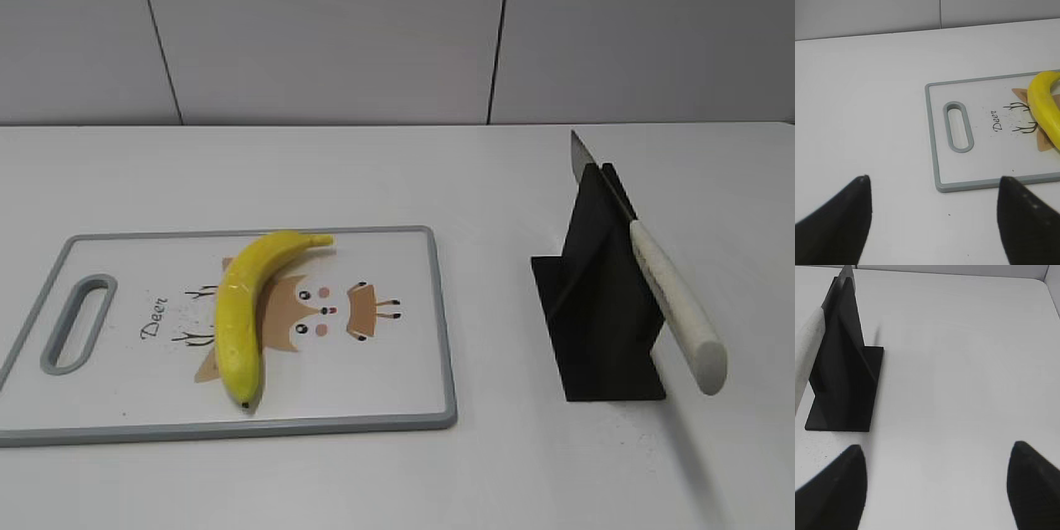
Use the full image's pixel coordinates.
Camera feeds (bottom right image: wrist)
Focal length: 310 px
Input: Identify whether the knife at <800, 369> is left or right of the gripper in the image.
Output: Left.
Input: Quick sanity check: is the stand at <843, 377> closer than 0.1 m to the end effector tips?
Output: No.
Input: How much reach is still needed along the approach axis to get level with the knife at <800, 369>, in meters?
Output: 0.145 m.
